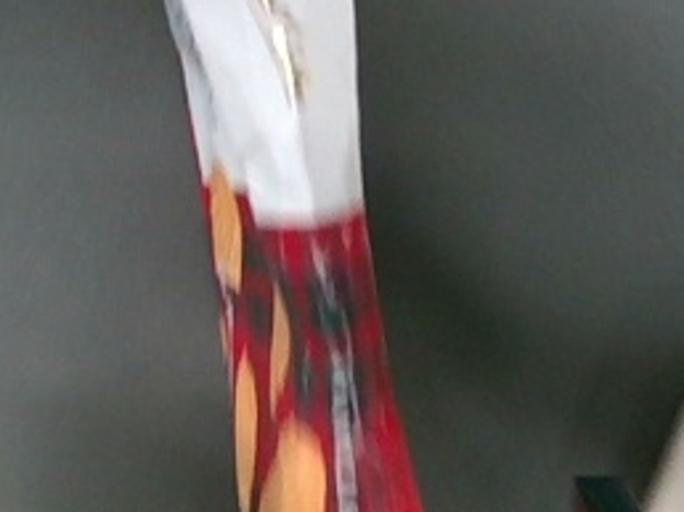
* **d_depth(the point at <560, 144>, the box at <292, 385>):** 9.8 centimetres
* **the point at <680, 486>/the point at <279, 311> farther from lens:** The point at <680, 486>
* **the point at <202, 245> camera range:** 30.8 centimetres
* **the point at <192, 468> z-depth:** 32.0 centimetres
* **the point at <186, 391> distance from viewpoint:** 31.6 centimetres
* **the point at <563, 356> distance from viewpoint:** 32.3 centimetres
